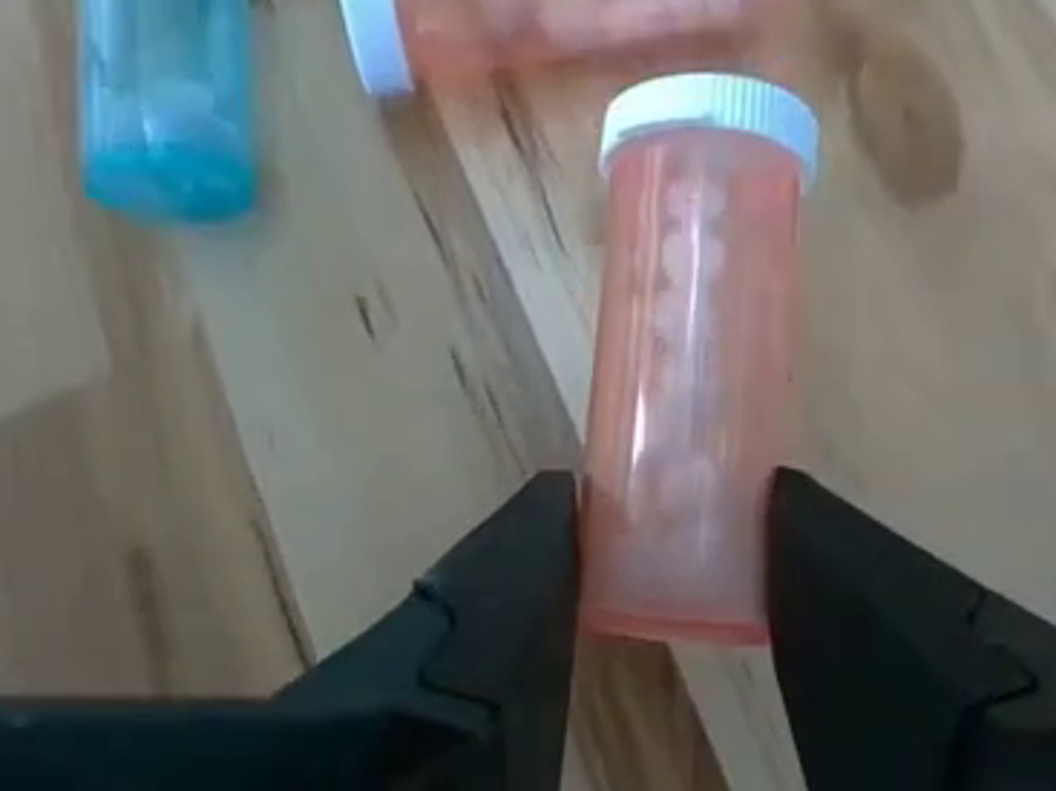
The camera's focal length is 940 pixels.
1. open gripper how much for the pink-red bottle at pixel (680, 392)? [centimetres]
The pink-red bottle at pixel (680, 392): about 2.3 centimetres.
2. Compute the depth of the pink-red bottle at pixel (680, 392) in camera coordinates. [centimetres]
About 10.4 centimetres.
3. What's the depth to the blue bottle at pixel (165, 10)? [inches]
About 5.3 inches from the camera.
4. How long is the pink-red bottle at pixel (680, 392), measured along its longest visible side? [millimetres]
Maybe 66 millimetres.
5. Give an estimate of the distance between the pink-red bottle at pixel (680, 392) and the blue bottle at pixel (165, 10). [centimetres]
Best guess: 9.5 centimetres.
